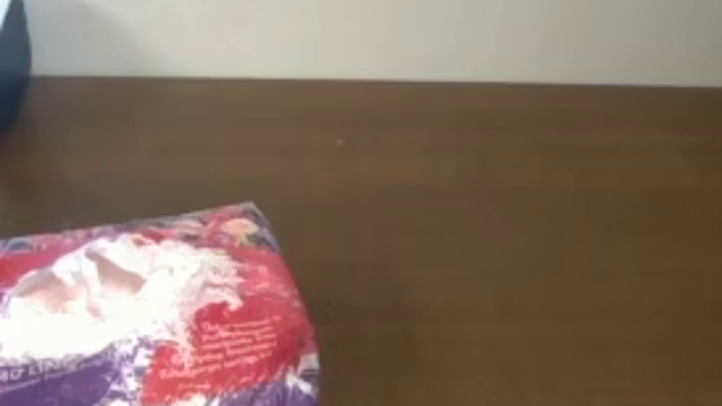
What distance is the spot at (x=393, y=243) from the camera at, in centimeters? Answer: 44.6
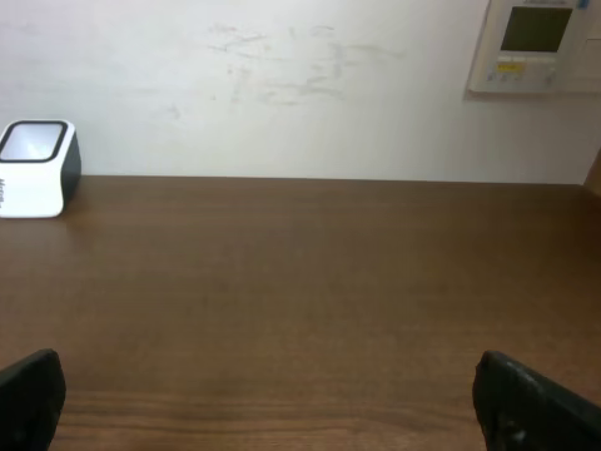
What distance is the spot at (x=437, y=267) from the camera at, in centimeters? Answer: 45.5
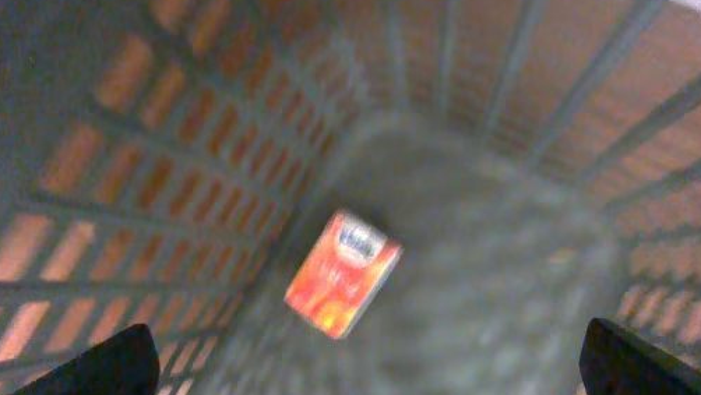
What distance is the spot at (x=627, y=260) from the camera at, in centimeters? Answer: 29.2
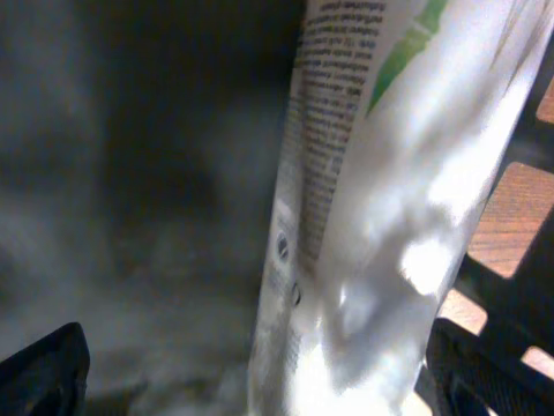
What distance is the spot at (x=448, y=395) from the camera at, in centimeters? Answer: 8.5
